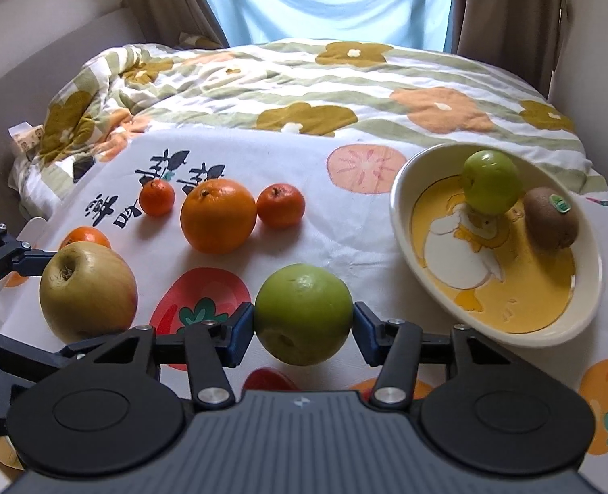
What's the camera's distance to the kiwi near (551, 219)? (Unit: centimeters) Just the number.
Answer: 18.3
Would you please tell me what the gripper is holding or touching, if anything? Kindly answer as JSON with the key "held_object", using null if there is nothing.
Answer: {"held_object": "round green fruit"}
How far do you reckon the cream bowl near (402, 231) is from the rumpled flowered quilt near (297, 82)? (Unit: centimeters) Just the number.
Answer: 84.2
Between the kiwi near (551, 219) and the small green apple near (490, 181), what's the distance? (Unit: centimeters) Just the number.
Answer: 6.4
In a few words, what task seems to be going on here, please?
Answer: Picking up fruit, perhaps to put in the bowl.
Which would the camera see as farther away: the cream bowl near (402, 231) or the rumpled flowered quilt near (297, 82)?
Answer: rumpled flowered quilt
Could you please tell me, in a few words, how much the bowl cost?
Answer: Sorry, the photo can't show that.
